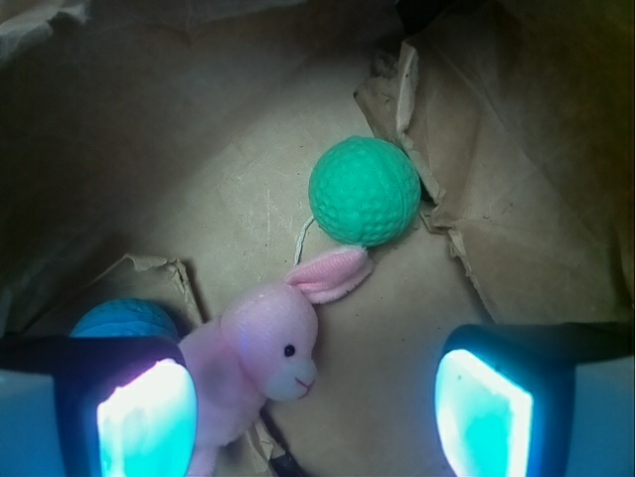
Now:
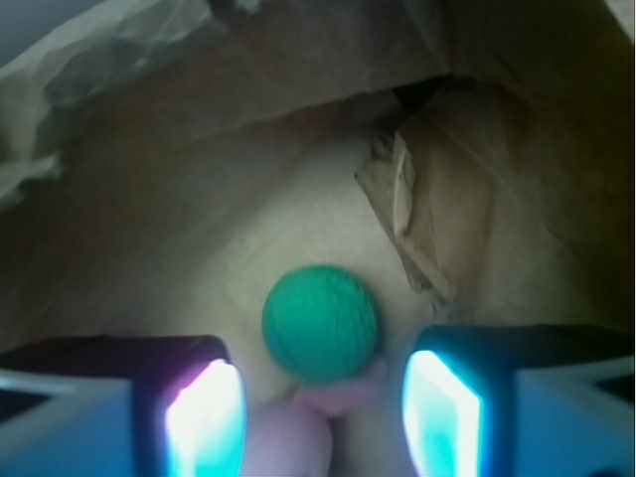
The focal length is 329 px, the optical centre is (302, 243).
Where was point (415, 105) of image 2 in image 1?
[418, 27]
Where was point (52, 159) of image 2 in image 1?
[80, 3]
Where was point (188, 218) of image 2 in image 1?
[187, 116]
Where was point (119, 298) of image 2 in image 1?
[109, 195]
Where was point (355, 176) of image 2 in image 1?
[354, 94]
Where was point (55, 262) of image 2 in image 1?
[50, 140]
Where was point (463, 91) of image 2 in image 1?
[463, 16]
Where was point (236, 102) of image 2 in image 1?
out of view
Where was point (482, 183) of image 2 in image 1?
[472, 105]
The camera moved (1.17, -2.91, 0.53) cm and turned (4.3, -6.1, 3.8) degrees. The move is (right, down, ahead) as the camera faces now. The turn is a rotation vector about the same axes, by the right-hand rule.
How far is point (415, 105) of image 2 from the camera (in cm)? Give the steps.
Match in image 1: (418, 27)
Lens distortion: too large to triangulate
Depth by eye ≈ 12.4 cm
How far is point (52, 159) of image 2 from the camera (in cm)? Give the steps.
Match in image 1: (80, 3)
Lens distortion: too large to triangulate
Depth by eye ≈ 7.7 cm
